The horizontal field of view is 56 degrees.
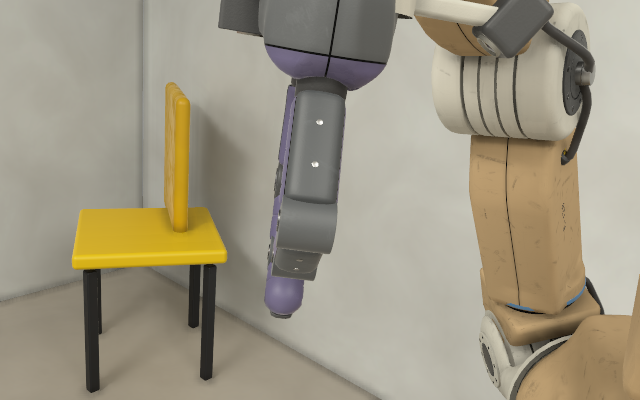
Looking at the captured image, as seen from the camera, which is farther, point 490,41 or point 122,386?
point 122,386

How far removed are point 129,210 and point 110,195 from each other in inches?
23.79

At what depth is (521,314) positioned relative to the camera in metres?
0.52

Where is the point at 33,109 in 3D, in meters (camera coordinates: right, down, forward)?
(-1.175, -0.371, 2.444)

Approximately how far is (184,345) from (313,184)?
7.505 ft

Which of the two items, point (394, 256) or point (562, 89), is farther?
point (394, 256)

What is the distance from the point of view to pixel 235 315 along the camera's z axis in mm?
2596

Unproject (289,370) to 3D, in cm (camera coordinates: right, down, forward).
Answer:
(-11.4, 63.9, 223.4)

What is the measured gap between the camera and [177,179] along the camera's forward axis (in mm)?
2035

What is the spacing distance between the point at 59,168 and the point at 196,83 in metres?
0.71

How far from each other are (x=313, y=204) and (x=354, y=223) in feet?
6.17

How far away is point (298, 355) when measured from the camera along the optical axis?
2340 millimetres

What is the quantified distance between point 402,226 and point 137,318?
4.122 ft

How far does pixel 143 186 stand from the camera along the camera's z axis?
9.603 ft

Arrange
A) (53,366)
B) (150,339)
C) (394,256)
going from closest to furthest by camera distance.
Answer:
(394,256), (53,366), (150,339)

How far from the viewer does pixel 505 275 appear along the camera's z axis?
1.640 feet

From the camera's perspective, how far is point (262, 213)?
2.37 metres

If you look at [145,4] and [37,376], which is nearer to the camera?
[37,376]

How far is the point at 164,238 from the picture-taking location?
2023mm

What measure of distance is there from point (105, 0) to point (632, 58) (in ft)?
6.83

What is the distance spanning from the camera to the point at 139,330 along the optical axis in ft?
7.93

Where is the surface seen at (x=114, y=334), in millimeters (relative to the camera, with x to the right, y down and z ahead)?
(-818, 535, 2371)

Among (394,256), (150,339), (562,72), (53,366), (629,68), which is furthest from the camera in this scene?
(150,339)
